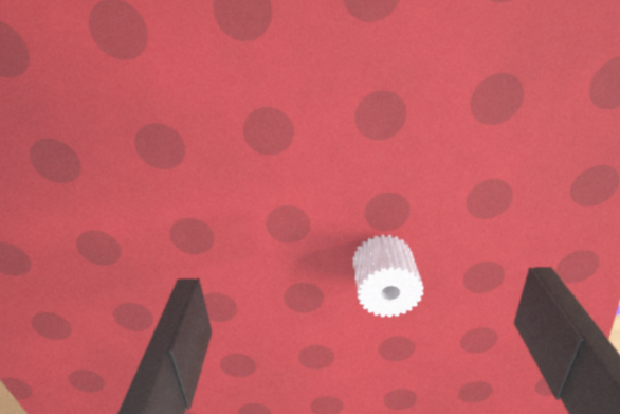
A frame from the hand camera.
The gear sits 2.1 inches from the gripper's fingertips.
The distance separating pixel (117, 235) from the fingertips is 5.1 inches.
